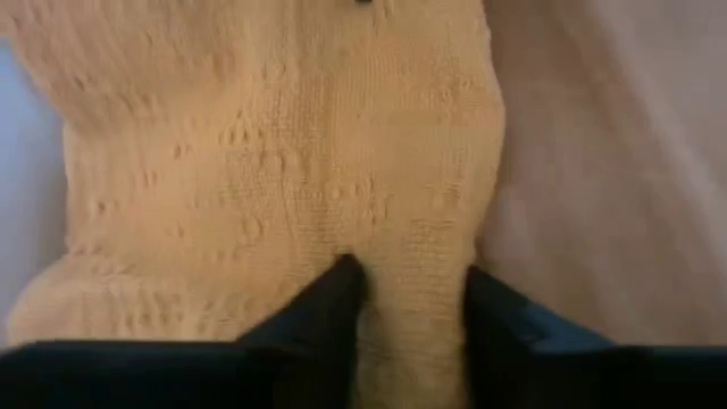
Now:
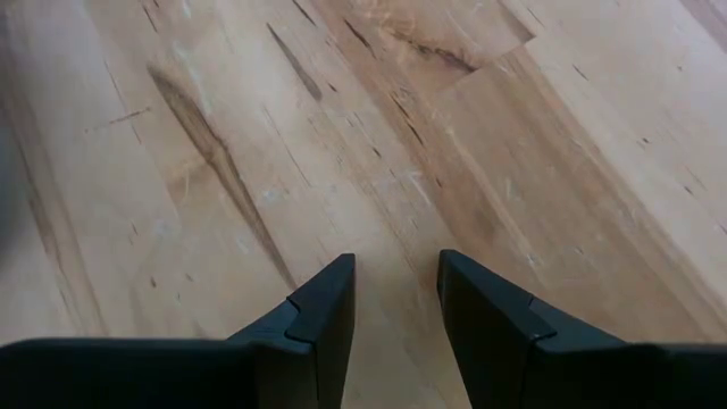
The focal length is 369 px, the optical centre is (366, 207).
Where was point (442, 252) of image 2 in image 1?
moved
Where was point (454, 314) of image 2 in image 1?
on the gripper
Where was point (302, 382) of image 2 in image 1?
on the gripper
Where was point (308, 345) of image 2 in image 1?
on the gripper
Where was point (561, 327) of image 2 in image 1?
on the gripper
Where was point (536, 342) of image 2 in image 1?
on the gripper
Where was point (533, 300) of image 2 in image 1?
on the gripper
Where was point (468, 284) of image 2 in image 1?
on the gripper
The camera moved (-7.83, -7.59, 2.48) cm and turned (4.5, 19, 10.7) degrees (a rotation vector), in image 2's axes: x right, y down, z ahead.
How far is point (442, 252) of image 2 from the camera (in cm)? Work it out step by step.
In image 1: it moved, so can't triangulate
Depth ~ 10.6 cm
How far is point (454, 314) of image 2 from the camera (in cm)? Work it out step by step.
In image 1: it moves with the camera, so can't triangulate
Depth ~ 9.3 cm
